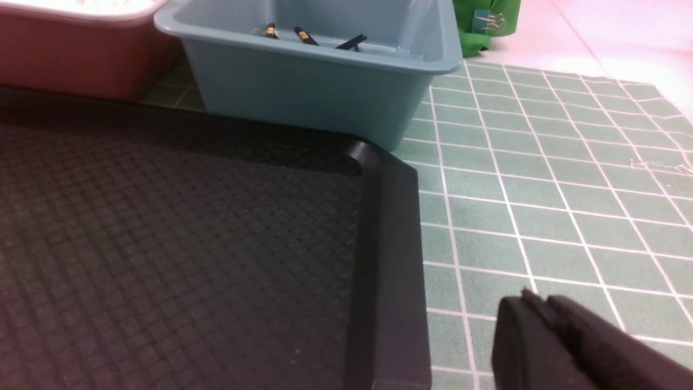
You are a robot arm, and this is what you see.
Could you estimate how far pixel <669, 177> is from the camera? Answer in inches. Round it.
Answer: 18 inches.
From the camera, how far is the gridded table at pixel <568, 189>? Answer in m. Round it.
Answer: About 0.42 metres.
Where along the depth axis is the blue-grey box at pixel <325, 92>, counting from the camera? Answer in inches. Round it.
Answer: I'd estimate 15 inches.
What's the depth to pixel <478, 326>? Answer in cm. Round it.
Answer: Its depth is about 29 centimetres.
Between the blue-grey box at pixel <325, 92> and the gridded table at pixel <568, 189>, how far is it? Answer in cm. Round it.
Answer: About 22 centimetres apart.
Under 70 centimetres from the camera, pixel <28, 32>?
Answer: yes
